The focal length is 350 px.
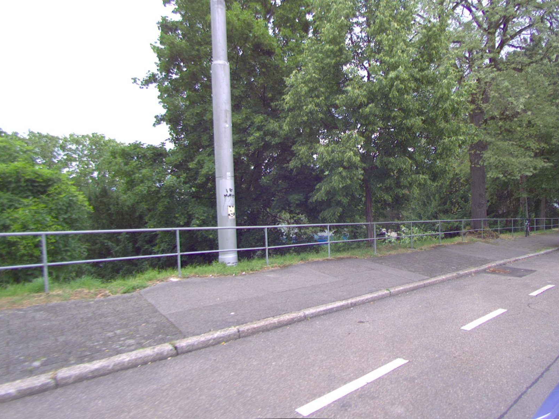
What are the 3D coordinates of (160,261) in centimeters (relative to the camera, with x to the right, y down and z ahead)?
(-491, 205, 1463)

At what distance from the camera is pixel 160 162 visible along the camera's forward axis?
13523 millimetres

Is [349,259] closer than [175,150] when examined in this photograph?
Yes

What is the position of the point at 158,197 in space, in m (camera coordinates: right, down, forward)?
(-4.70, -0.46, 13.69)

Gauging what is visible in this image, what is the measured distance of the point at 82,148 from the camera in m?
43.7

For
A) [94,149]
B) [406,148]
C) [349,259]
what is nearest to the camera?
[349,259]

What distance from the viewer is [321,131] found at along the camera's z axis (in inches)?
415

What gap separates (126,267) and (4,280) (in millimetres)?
8340

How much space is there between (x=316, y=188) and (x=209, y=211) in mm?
10564

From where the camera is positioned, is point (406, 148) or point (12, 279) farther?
point (406, 148)

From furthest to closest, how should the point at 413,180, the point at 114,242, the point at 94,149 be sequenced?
the point at 94,149, the point at 114,242, the point at 413,180

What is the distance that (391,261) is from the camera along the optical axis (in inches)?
352

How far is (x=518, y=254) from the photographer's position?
1128cm

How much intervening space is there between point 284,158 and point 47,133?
4687cm

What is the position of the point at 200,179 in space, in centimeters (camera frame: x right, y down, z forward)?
(-268, -96, 1191)

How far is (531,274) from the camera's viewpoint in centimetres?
824

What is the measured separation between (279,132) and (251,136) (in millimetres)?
900

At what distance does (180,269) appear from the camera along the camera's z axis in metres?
15.6

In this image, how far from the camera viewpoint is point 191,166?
469 inches

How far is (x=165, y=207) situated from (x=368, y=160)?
7.78 meters

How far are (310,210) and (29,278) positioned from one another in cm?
819

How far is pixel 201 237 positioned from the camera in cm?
1242

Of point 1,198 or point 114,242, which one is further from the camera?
point 114,242
